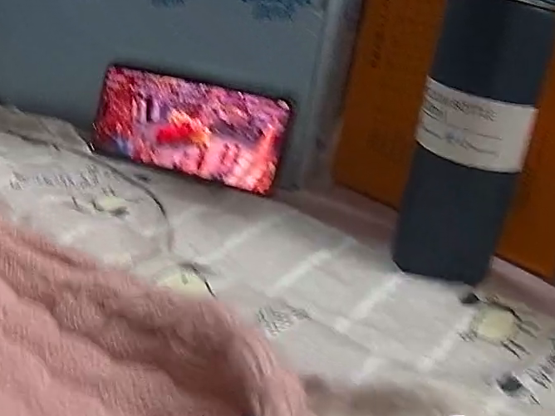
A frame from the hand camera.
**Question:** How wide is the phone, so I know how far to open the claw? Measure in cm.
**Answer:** approximately 6.7 cm

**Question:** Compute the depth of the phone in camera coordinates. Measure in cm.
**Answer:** approximately 43.3 cm

